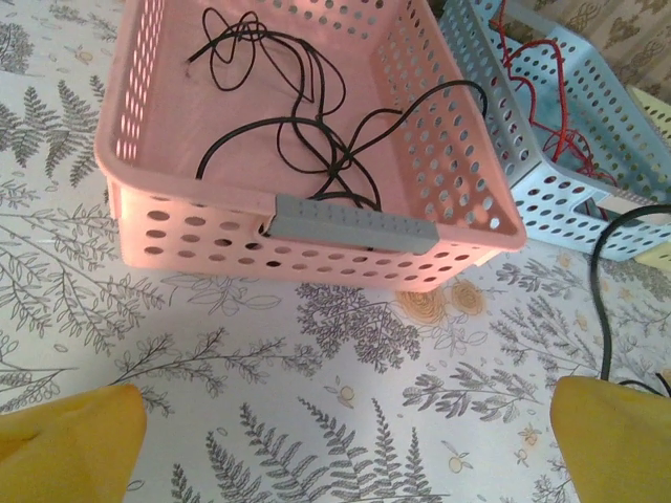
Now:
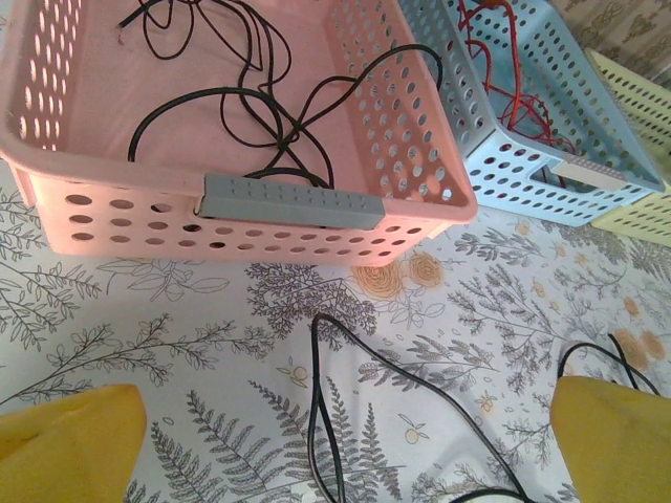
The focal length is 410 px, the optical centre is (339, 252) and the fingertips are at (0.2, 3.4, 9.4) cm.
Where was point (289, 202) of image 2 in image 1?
[350, 225]
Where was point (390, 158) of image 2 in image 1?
[436, 187]
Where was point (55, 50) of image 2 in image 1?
[139, 82]
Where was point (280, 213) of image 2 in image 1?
[339, 234]
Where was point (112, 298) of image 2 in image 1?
[174, 310]
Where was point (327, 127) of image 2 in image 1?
[373, 156]
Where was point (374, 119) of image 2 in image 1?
[420, 150]
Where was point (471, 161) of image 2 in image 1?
[515, 192]
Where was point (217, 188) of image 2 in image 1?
[286, 208]
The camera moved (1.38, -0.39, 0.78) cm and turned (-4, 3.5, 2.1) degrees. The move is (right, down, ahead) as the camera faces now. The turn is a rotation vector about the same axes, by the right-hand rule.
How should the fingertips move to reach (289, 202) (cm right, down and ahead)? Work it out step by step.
Same point in image 1: (350, 225)
Lens distortion: small
Without the rotation = (350, 225) rotated by (4, -3.5, -2.1) degrees = (323, 196)
Parallax in x = 323 − 289 = 34 px
Pixels from centre = 323 − 339 = -16 px
Depth = (focal length × move right − pixels from centre × move ahead) / parallax = (410 × 1.38 − (-16) × 0.78) / 34 = (565.8 − (-12.48)) / 34 = 578.28 / 34 = 17.0 cm
Right of the camera = (x − centre x) × depth / focal length = (289 − 339) × 17.0 / 410 = -2.1 cm
Down from the camera = (y − centre y) × depth / focal length = (202 − 252) × 17.0 / 410 = -2.1 cm
From the fingertips = (right, down, depth) − fingertips = (-2.1, -2.1, 17.0) − (0.2, 3.4, 9.4) = (-2.3, -5.5, 7.6) cm
Between the fingers? no
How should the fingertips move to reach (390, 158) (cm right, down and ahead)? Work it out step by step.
Same point in image 1: (436, 187)
Lens distortion: small
Without the rotation = (436, 187) rotated by (4, -3.5, -2.1) degrees = (408, 155)
Parallax in x = 408 − 390 = 18 px
Pixels from centre = 408 − 339 = 69 px
Depth = (focal length × move right − pixels from centre × move ahead) / parallax = (410 × 1.38 − 69 × 0.78) / 18 = (565.8 − 53.82) / 18 = 511.98 / 18 = 28.4 cm
Right of the camera = (x − centre x) × depth / focal length = (390 − 339) × 28.4 / 410 = 3.5 cm
Down from the camera = (y − centre y) × depth / focal length = (158 − 252) × 28.4 / 410 = -6.5 cm
From the fingertips = (right, down, depth) − fingertips = (3.5, -6.5, 28.4) − (0.2, 3.4, 9.4) = (3.3, -9.9, 19.0) cm
Between the fingers? no
